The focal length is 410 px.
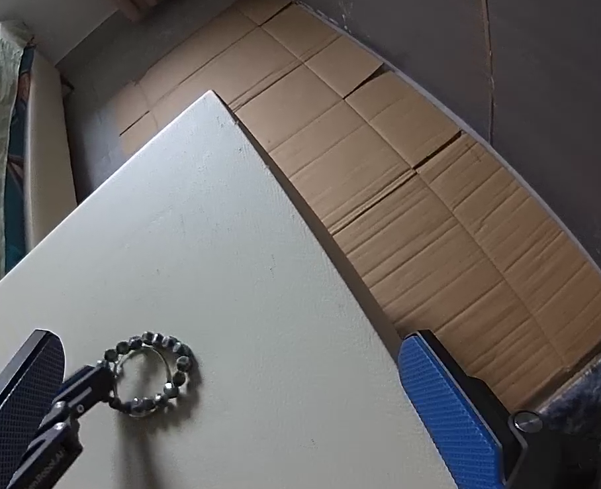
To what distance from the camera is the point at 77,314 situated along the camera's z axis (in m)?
0.29

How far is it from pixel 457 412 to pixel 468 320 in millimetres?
554

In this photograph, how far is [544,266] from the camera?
0.56m

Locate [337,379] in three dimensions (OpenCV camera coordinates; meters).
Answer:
(0.020, 0.066, 0.195)

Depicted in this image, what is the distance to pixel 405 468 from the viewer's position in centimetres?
16.4

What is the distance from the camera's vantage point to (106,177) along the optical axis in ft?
3.49

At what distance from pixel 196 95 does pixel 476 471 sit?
1123 mm

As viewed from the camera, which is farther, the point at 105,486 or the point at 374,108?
the point at 374,108

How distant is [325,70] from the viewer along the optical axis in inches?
35.28

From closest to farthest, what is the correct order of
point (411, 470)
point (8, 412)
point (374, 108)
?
point (8, 412), point (411, 470), point (374, 108)

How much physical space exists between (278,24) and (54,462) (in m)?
1.15

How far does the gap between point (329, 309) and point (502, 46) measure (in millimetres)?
454

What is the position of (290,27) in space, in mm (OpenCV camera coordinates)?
(-9, -592, 1011)

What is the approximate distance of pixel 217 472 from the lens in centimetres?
19.7

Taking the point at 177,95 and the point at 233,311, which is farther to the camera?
the point at 177,95

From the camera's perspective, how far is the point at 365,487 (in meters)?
0.17

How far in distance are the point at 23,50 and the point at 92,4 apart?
388 mm

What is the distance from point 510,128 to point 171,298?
57.1 centimetres

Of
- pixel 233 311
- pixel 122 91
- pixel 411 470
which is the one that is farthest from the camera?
pixel 122 91

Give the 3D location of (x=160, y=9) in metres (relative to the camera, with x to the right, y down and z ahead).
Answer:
(-0.534, -0.951, 1.381)

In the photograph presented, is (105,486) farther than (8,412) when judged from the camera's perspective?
Yes

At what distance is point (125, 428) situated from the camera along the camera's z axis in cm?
23.0

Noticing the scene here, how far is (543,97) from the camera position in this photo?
17.38 inches
